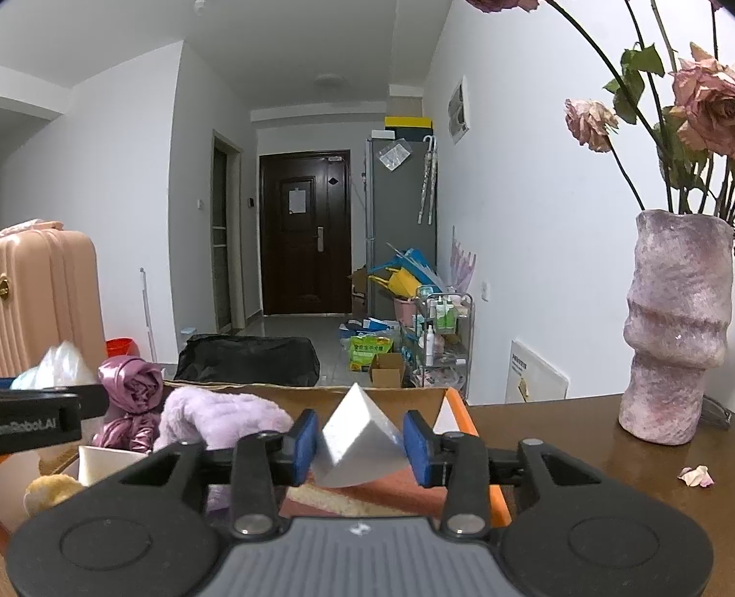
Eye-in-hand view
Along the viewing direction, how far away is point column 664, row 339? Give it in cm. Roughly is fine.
26 cm
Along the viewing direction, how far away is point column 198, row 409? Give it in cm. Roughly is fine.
16 cm
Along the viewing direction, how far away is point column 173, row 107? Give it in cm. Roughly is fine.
213 cm
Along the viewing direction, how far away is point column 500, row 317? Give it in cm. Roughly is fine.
142 cm
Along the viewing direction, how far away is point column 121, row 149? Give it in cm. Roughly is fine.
215 cm
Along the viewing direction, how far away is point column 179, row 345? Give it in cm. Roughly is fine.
246 cm
